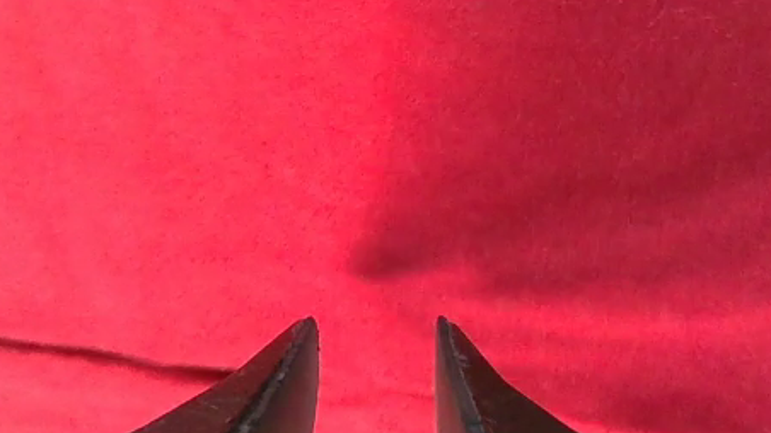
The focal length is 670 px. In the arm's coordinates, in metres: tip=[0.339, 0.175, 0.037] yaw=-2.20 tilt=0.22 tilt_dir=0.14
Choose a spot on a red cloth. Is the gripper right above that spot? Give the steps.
Red cloth: pixel (625, 147)
Going straight down, the gripper lands at: (391, 267)
Gap right in the image ≈ 0.049 m
Gap up in the image ≈ 0.040 m
Image right, in the arm's axes = (cos(yaw), sin(yaw)) = (cos(-2.20), sin(-2.20)) = (-0.589, -0.808)
Image up, in the arm's axes = (-sin(yaw), cos(yaw)) = (0.808, -0.589)
Move = gap right × image right + gap up × image up = 0.049 × (-0.589, -0.808) + 0.040 × (0.808, -0.589) = (0.003, -0.063) m
New position = tip + move = (0.339, 0.175) + (0.003, -0.063) = (0.342, 0.112) m
Distance to move = √(0.003² + (-0.063)²) = 0.063 m
Lined up (within 0.02 m)? 0.063 ≥ 0.02, so no
